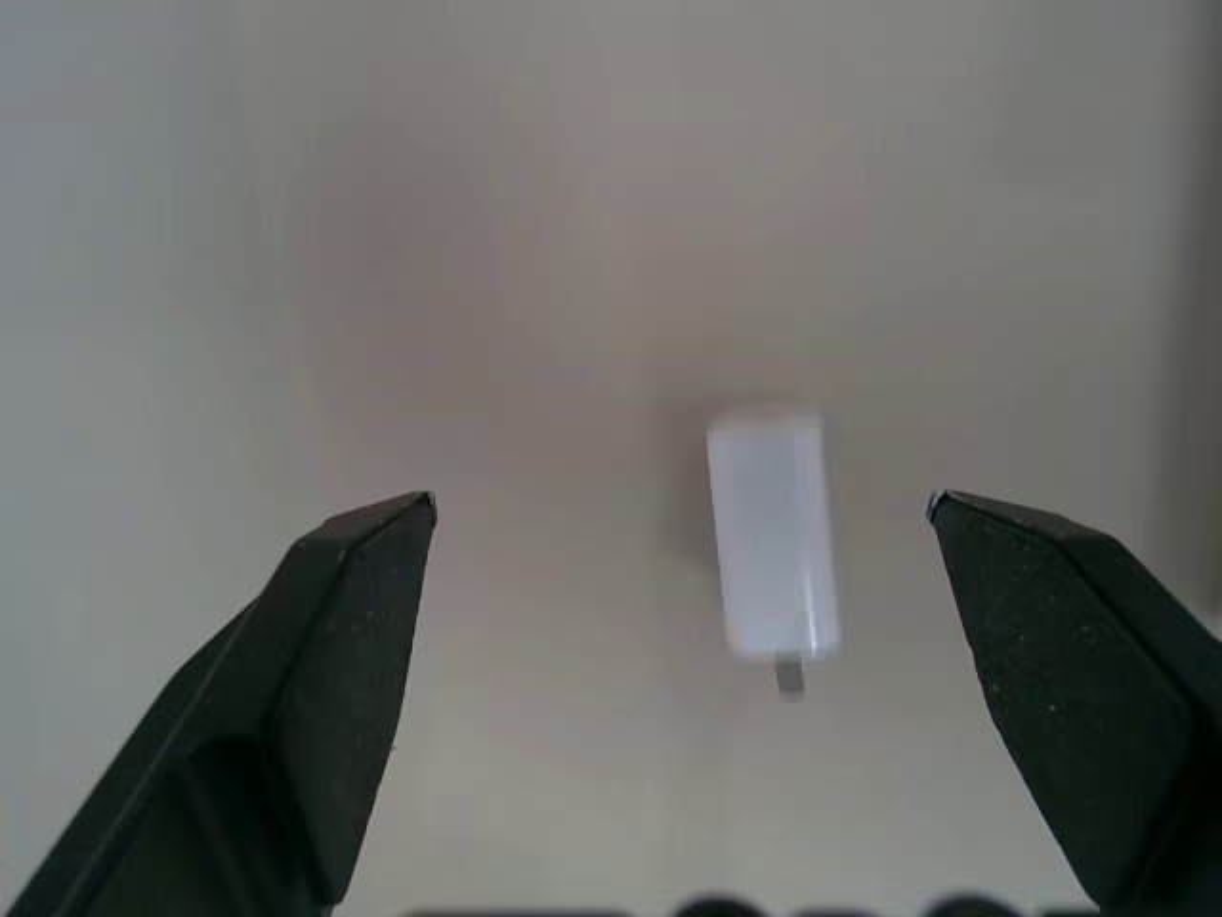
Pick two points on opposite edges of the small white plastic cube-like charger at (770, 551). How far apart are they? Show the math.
Physical size ≈ 2.1 cm
Opposite edges: (719, 556), (831, 547)
Apparent size = √((831 − 719)² + (556 − 547)²) = 112 px
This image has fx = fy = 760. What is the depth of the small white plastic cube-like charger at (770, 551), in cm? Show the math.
Depth = focal length × physical size / apparent size = 760 × 2.1 / 112 = 14.2 cm
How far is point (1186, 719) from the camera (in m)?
0.058
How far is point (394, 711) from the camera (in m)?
0.085
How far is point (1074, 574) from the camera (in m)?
0.071
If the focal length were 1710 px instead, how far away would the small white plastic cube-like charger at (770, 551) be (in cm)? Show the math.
Depth = focal length × physical size / apparent size = 1710 × 2.1 / 112 = 32.1 cm
